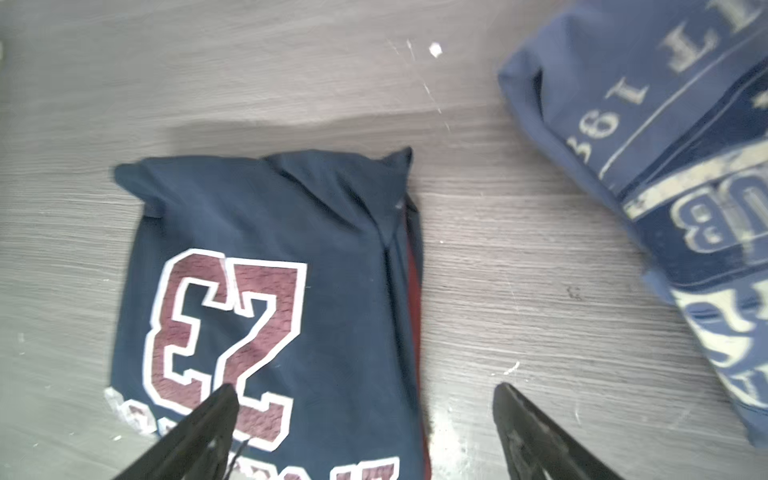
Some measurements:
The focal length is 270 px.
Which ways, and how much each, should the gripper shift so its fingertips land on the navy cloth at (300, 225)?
Go 4.9 cm left, 1.1 cm up and 11.2 cm forward.
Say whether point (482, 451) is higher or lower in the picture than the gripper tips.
Point (482, 451) is lower in the picture.
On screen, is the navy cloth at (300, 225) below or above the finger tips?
The navy cloth at (300, 225) appears above the finger tips in the picture.
